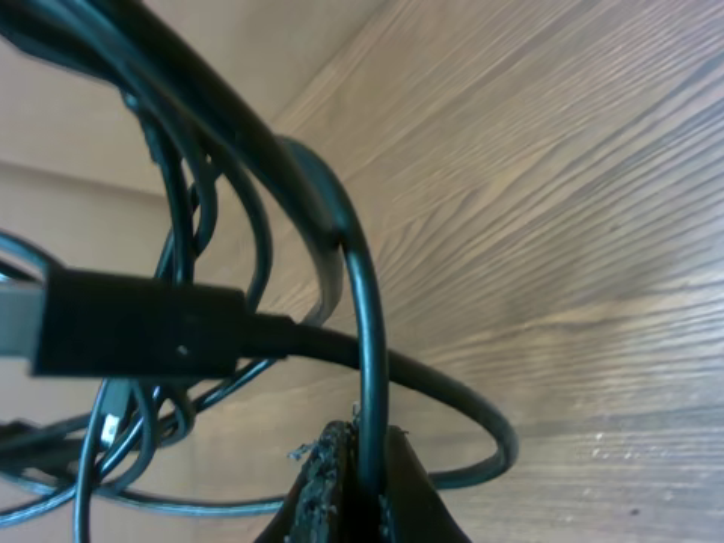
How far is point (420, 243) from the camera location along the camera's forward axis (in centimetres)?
45.4

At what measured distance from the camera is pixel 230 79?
2.034 ft

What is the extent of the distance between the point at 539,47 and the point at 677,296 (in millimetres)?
214

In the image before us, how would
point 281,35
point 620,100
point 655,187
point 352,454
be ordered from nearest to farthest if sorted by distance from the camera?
point 352,454 → point 655,187 → point 620,100 → point 281,35

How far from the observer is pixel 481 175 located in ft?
1.328

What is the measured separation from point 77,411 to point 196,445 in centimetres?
19.0

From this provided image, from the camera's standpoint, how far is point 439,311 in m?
0.429

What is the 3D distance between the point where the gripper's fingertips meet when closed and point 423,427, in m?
0.359

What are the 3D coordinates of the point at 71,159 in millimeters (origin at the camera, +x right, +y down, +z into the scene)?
(-440, -171, 750)

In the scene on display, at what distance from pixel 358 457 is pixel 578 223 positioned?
306mm

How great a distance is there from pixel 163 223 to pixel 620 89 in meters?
0.804

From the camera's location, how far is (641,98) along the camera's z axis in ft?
1.014

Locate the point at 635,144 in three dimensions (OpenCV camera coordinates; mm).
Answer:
(177, -83, 309)

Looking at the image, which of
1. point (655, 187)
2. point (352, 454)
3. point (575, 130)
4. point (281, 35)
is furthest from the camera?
point (281, 35)

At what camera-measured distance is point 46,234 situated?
0.808m

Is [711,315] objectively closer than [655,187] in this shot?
Yes

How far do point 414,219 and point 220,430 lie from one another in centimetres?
49.2

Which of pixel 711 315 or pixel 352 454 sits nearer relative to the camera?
pixel 352 454

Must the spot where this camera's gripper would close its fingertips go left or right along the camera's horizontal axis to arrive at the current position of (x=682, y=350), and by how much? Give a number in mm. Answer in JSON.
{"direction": "right", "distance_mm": 186}

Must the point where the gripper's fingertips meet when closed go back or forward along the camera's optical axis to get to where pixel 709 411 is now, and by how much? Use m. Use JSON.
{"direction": "forward", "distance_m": 0.172}

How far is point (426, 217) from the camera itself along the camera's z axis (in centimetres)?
45.1

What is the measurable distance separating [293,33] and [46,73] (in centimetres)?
29.6

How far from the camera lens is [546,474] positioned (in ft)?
1.114

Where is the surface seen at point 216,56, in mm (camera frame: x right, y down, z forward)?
(-172, -254, 580)

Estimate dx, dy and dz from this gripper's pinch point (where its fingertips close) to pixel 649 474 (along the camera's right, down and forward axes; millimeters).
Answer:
(171, 88, 194)

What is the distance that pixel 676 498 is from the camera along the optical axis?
276 millimetres
